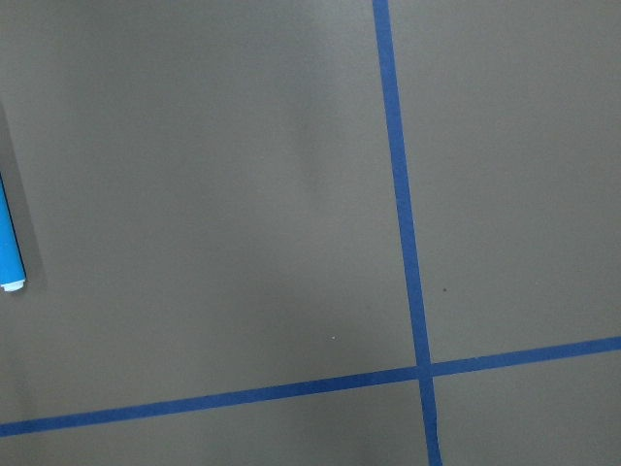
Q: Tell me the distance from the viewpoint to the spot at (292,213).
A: around 31.0 centimetres
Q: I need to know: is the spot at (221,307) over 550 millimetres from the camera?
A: no
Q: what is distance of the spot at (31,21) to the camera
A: around 29.7 centimetres
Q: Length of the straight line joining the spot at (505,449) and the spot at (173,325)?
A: around 25.9 centimetres
